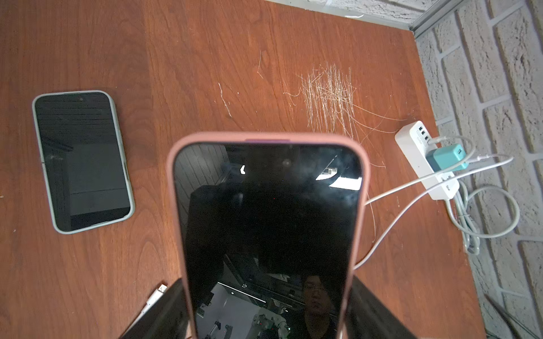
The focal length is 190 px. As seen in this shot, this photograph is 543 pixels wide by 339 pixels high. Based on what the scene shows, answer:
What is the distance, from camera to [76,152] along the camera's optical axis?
0.219m

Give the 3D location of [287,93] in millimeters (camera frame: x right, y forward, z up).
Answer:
(35, 332, 130)

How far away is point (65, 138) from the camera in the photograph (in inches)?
8.59

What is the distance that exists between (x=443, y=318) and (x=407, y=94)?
1.436ft

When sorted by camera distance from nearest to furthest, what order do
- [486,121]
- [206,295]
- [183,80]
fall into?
[206,295] < [183,80] < [486,121]

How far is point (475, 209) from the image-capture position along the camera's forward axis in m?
0.441

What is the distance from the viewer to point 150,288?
227 mm

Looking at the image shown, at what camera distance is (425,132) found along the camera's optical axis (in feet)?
1.267

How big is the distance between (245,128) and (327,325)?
258 millimetres

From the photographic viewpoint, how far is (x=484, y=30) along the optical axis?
15.89 inches

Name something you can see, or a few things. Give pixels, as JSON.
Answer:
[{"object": "pink-cased phone", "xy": [264, 220]}]

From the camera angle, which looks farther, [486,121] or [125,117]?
[486,121]

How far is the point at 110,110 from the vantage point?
0.772 feet

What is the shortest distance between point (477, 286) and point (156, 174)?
2.253ft

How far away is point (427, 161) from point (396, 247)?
0.171 metres

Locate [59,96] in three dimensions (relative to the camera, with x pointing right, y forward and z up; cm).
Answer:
(-24.3, 22.1, 8.4)

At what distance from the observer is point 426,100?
1.491 feet

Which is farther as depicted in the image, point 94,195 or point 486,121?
point 486,121
